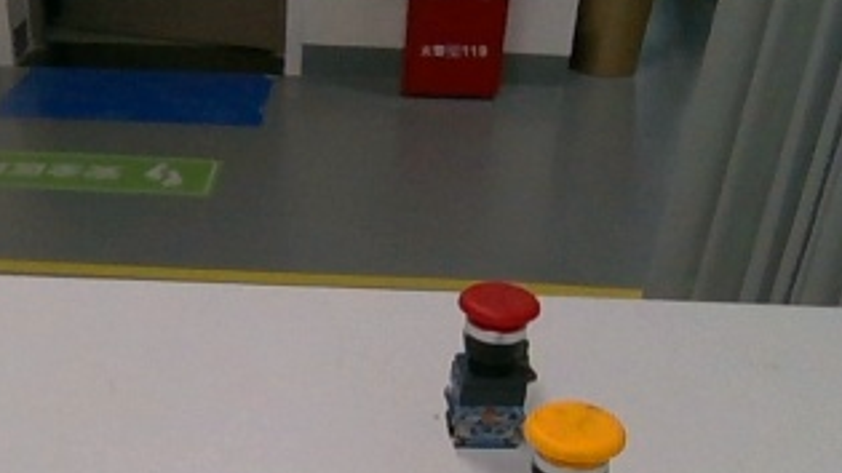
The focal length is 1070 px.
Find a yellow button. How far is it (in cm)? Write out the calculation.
Location: (573, 434)
Opposite edges: (525, 434), (624, 434)
Apparent size = 624 - 525 = 99 px
Real size: about 3.7 cm
Depth = focal length * real size / apparent size = 1070 * 3.7 / 99 = 40.0 cm
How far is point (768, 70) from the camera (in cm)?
155.9
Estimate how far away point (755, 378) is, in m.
0.587
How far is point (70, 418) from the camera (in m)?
0.541
